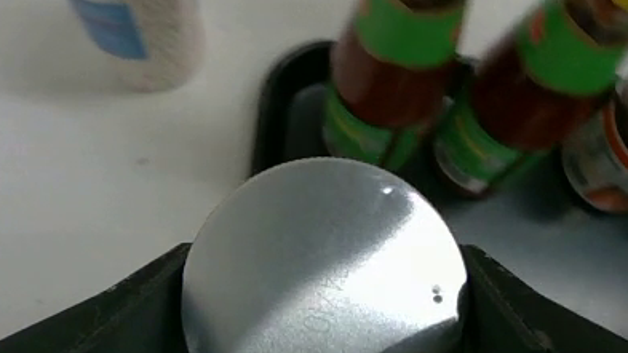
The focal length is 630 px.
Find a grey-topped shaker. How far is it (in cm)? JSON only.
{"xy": [323, 326], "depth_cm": 11.9}
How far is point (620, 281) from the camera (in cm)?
34.8
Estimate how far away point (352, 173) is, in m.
0.128
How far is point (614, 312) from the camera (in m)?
0.343
